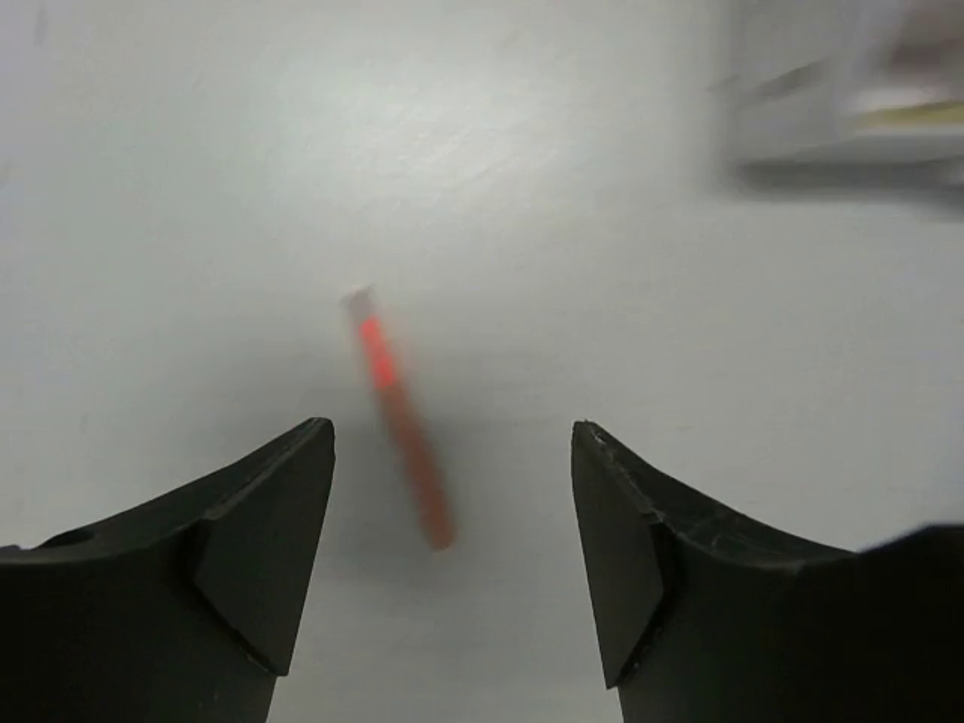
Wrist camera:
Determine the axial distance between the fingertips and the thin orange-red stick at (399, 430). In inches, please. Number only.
2.2
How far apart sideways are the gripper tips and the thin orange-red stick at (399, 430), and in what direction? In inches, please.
1.0 left
